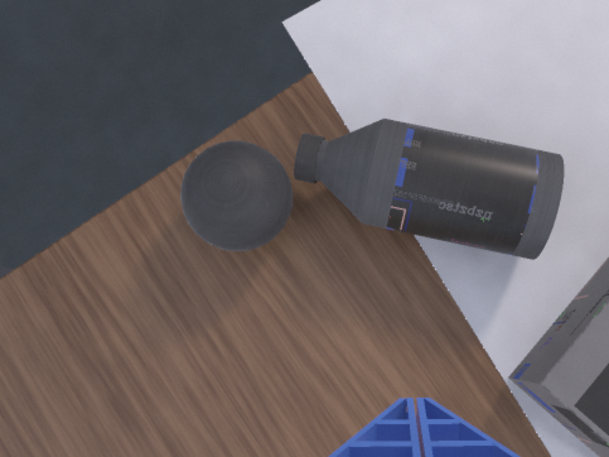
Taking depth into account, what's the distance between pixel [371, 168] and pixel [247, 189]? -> 0.07 meters.
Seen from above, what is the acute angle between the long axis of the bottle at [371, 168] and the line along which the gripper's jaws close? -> 13°.
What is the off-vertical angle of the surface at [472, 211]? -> 54°.
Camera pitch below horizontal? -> 77°.
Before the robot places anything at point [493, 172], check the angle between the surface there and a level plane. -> 7°.
